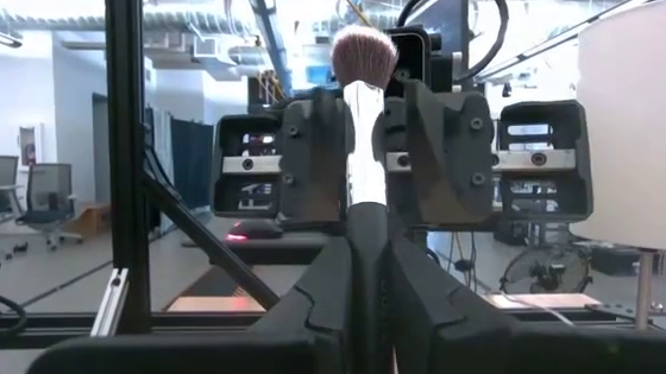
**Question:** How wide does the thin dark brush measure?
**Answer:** About 21 mm

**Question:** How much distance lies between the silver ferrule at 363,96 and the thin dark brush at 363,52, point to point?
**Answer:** About 15 mm

